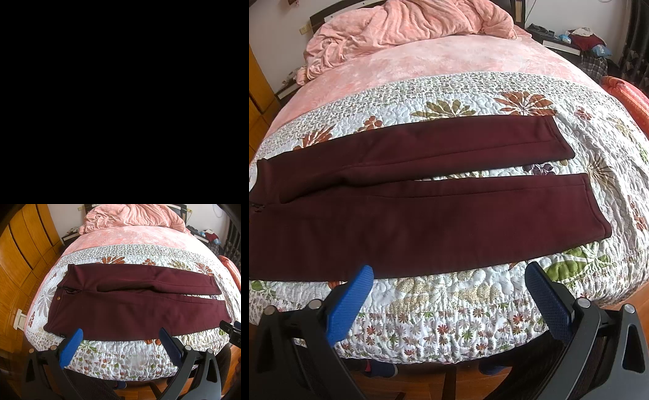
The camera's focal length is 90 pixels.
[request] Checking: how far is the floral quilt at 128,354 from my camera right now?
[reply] 0.237 metres
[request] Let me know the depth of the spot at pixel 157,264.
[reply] 0.414 metres
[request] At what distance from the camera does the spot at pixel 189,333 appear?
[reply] 0.238 metres
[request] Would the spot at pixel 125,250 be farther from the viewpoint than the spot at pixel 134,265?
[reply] Yes
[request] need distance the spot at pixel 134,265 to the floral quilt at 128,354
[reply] 0.382 metres
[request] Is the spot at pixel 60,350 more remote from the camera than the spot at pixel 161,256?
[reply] No
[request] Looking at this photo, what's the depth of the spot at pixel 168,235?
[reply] 0.666 metres
